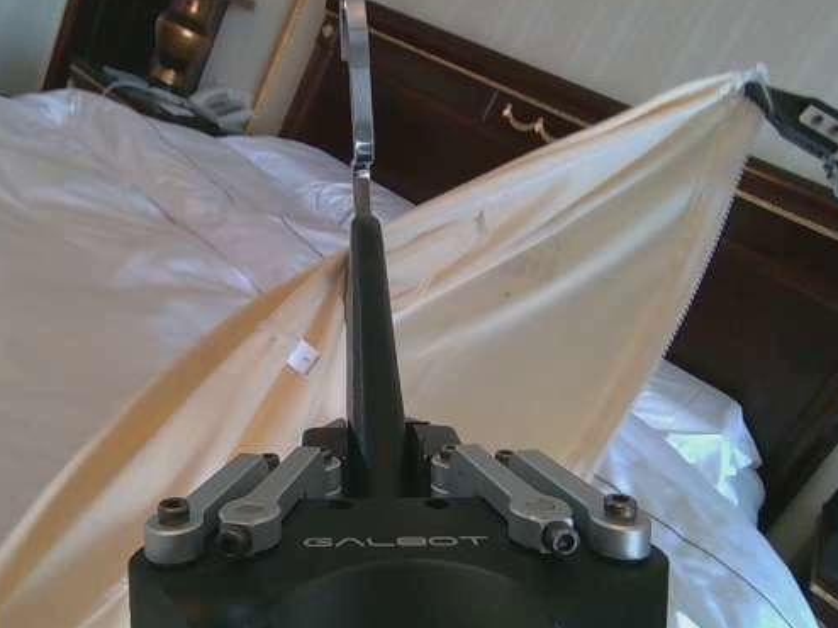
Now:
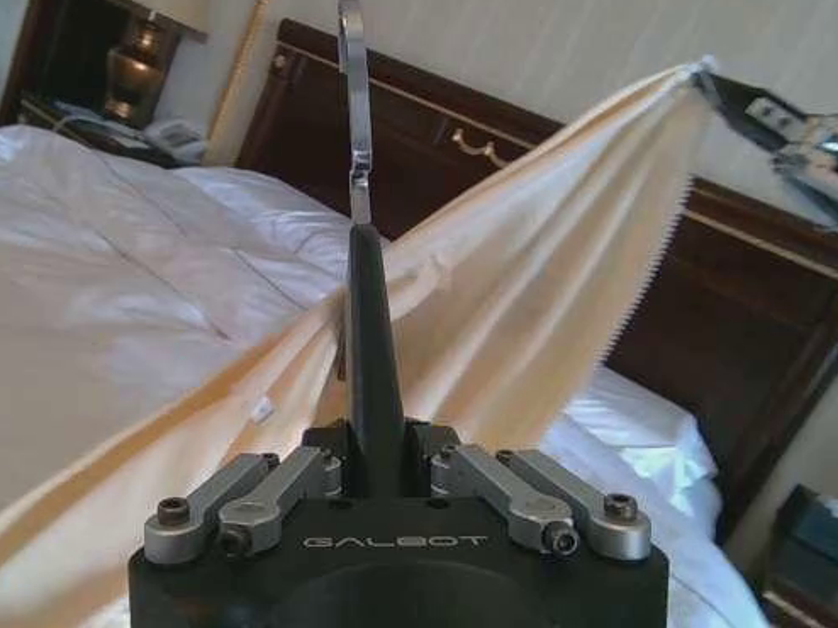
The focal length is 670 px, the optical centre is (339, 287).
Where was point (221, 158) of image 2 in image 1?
[265, 128]
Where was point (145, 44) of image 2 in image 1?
[192, 12]
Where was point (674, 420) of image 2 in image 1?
[721, 407]
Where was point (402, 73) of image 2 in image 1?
[452, 46]
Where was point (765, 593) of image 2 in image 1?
[811, 586]
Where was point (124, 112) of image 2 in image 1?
[170, 79]
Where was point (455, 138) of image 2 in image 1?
[504, 113]
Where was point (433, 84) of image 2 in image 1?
[484, 57]
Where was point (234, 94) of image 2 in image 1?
[280, 63]
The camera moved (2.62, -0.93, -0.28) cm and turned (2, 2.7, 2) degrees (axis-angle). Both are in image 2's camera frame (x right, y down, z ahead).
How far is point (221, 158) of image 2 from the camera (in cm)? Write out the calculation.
Same point in image 1: (265, 128)
Lens distortion: small
Corrected for the turn = (265, 128) rotated by (-2, -2.7, -2) degrees = (228, 155)
Shift in x = 228 - 221 = 7 px, too small to triangulate
Depth: about 259.8 cm
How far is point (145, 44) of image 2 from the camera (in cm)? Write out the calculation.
Same point in image 1: (192, 12)
Lens distortion: small
Corrected for the turn = (192, 12) rotated by (-2, -2.7, -2) degrees = (152, 42)
Shift in x = 152 - 145 = 7 px, too small to triangulate
Depth: about 252.1 cm
